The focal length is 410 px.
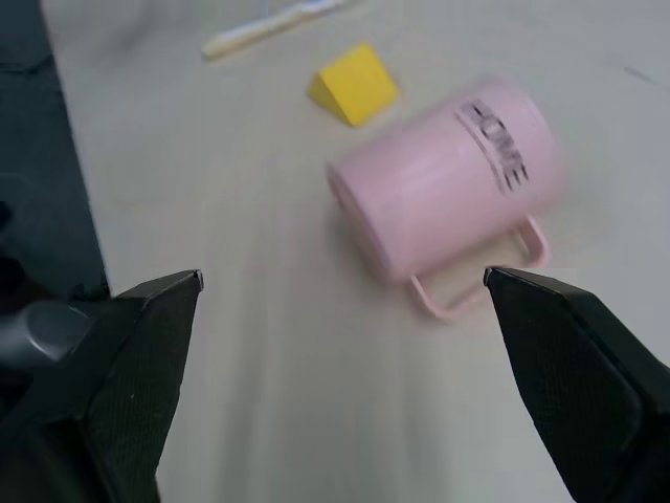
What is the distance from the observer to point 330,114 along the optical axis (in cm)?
32.4

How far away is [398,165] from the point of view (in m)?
0.20

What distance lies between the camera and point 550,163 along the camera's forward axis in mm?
195

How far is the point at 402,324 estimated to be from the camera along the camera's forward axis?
9.01 inches

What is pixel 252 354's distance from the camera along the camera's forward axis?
0.24 meters

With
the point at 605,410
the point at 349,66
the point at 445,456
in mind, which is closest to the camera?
the point at 605,410

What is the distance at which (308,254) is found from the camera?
0.873 ft

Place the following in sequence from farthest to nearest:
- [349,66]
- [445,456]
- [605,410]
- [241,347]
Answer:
[349,66] > [241,347] > [445,456] > [605,410]

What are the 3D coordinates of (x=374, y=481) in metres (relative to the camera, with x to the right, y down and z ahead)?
(0.022, 0.110, 0.195)

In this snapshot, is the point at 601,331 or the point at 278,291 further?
the point at 278,291

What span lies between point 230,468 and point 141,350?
172 millimetres

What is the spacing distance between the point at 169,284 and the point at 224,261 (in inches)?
7.68

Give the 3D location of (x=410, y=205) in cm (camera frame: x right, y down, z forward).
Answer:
(3.8, -2.0, 19.2)

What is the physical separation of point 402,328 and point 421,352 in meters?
0.02

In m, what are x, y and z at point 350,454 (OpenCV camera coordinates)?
(0.011, 0.102, 0.204)

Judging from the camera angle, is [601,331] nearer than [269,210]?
Yes

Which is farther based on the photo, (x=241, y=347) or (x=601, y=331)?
(x=241, y=347)

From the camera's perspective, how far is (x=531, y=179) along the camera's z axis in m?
0.20

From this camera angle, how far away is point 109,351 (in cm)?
6.2

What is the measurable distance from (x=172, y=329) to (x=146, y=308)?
0.01 m

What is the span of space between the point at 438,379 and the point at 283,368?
85 mm

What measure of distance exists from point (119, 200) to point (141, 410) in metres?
0.31

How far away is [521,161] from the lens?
0.631 feet
